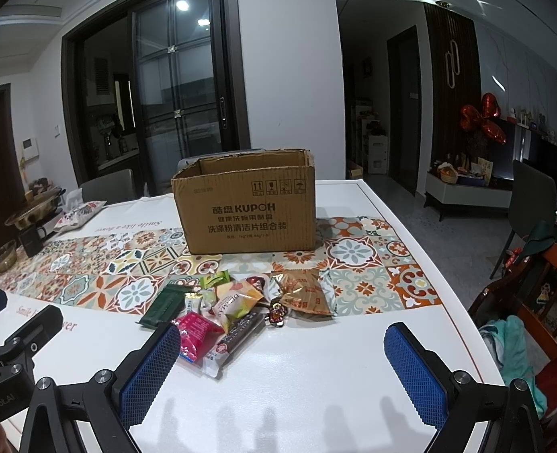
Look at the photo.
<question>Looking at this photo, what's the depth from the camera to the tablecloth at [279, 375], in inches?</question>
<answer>8.7 inches</answer>
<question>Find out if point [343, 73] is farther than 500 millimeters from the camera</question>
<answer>yes</answer>
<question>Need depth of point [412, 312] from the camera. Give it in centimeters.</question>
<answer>27.2 centimeters</answer>
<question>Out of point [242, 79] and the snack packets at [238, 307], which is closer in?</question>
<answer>the snack packets at [238, 307]</answer>
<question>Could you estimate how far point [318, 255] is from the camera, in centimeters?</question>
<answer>40.9 centimeters</answer>
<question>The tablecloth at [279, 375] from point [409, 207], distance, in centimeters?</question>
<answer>252.6 centimeters</answer>
